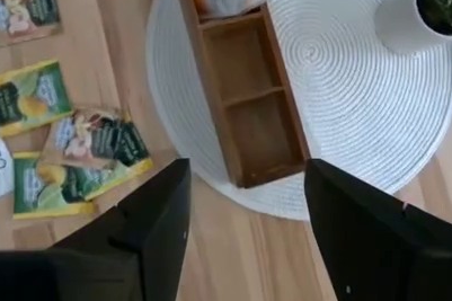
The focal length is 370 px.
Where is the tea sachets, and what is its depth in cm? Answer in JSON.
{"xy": [21, 121], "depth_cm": 36.7}
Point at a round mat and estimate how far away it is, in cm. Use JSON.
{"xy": [348, 76], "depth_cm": 41.9}
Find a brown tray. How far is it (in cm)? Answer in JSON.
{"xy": [247, 98], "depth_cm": 36.2}
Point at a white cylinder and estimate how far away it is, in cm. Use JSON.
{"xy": [410, 19], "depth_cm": 36.7}
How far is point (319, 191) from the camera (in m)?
0.092
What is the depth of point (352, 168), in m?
0.410
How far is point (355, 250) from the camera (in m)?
0.075
